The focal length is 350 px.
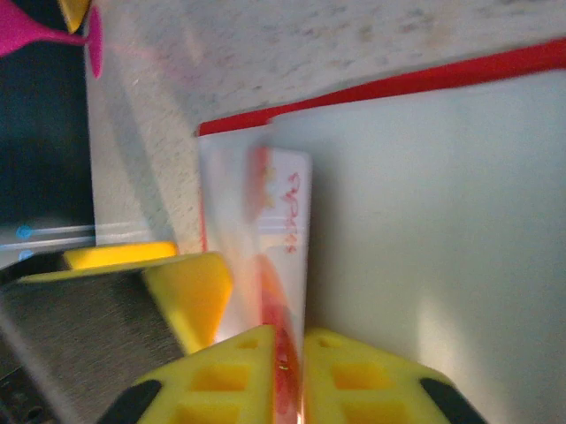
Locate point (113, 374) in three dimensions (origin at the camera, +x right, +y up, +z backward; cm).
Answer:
(-4.5, -4.2, -9.0)

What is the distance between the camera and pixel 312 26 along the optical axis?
0.335ft

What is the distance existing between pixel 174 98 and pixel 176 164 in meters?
0.038

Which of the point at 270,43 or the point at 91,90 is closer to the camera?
the point at 270,43

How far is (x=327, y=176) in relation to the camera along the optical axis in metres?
0.097

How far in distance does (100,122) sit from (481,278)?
0.441 m

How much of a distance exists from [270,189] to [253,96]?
39mm

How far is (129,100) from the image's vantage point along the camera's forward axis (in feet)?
0.930

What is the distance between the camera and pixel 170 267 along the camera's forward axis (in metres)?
0.103

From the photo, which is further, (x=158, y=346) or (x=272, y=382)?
(x=158, y=346)

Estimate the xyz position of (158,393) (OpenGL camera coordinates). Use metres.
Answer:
(-0.022, -0.031, -0.060)

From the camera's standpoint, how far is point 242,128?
0.134m

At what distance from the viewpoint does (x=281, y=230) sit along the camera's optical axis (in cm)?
11.1

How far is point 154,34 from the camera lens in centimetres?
22.0

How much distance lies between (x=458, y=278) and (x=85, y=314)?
0.292 ft

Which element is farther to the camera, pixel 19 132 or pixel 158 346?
pixel 19 132

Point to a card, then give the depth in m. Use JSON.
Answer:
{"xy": [287, 230], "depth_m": 0.108}

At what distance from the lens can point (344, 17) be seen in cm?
9.2
